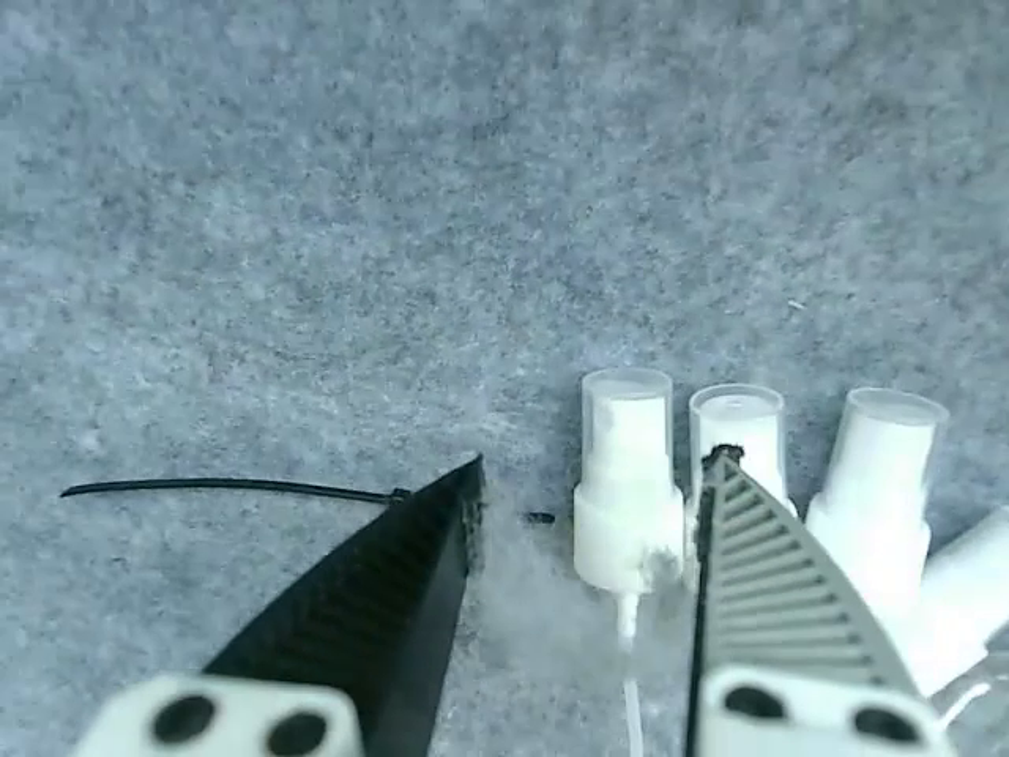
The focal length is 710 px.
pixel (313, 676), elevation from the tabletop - 2.9 inches.
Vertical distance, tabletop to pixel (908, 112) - 0.0 inches.
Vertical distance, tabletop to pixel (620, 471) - 0.6 inches.
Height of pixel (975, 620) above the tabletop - 0.7 inches.
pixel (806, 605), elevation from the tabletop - 2.4 inches.
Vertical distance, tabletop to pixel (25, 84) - 0.0 inches.
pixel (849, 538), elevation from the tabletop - 0.7 inches.
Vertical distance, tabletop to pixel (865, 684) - 3.0 inches.
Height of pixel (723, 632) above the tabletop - 2.6 inches.
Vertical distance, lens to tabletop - 5.4 inches.
